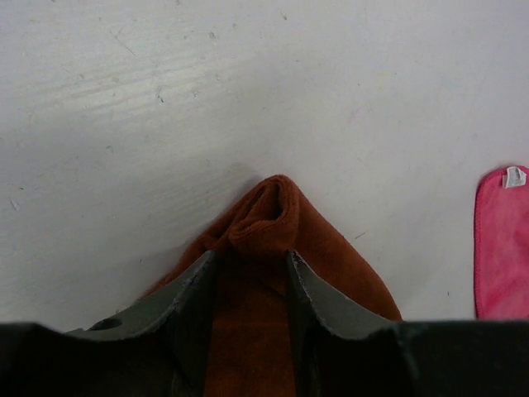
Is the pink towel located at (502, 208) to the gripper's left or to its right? Right
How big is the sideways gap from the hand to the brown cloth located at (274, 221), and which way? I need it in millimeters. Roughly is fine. Right 11 millimeters
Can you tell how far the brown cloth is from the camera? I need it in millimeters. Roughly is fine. Approximately 159 millimeters
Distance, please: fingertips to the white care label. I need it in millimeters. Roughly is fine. Approximately 294 millimeters
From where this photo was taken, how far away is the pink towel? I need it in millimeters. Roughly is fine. Approximately 320 millimeters
